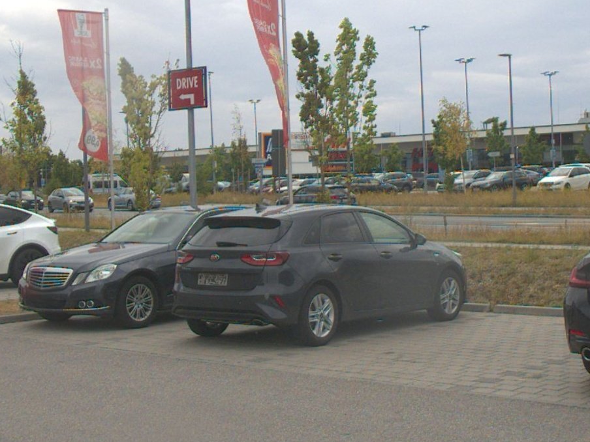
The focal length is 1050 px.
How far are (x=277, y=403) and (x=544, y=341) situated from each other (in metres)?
4.11

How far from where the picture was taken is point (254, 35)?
22.4 metres

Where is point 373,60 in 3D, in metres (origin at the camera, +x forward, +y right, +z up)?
(20.26, 1.52, 2.95)

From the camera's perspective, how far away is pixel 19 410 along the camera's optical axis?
8070mm

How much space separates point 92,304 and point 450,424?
6.65m

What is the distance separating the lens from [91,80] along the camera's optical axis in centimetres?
2876

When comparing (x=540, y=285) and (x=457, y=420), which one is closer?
(x=457, y=420)

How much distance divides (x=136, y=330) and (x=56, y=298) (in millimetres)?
1059

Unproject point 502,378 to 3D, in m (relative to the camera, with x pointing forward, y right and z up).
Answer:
(8.97, 1.76, -1.27)

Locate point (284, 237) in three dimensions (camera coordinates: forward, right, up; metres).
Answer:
(11.12, -0.11, -0.17)

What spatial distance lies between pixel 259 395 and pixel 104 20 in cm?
2234

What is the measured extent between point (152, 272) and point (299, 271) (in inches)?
117

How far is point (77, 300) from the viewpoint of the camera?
12.9 meters

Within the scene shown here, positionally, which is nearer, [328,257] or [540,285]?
[328,257]

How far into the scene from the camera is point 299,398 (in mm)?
8297

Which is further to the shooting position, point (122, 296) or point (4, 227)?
point (4, 227)

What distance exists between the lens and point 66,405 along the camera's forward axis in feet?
27.2

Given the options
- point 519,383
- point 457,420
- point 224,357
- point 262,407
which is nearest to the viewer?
point 457,420

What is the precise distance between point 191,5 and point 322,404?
11267 mm

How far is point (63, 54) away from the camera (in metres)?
28.3

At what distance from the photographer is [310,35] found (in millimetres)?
33077

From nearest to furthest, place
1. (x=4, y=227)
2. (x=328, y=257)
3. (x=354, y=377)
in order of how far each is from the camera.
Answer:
(x=354, y=377) → (x=328, y=257) → (x=4, y=227)

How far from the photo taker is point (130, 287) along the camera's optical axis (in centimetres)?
1308
